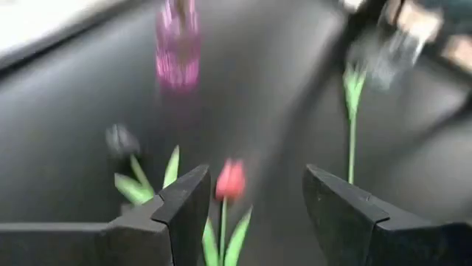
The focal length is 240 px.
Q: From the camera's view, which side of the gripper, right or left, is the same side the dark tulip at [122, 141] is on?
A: Left
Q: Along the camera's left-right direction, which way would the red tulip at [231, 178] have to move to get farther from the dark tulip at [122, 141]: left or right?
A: Right
